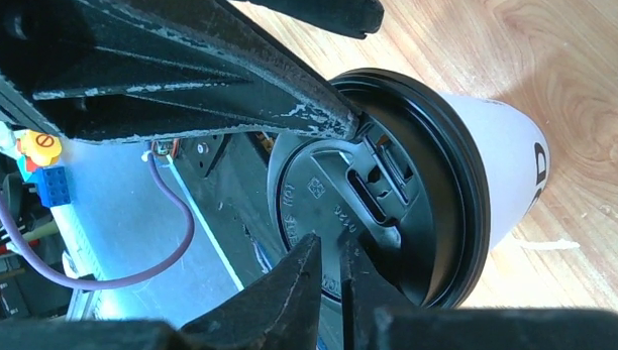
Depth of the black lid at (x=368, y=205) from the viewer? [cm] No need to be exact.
13 centimetres
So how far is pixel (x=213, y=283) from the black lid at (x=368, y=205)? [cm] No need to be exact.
36 centimetres
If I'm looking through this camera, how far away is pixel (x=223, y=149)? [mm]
402 millimetres
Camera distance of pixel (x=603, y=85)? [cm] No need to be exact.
18 centimetres
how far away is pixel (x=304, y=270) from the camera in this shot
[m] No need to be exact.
0.11 metres
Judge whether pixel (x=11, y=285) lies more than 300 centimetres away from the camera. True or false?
True
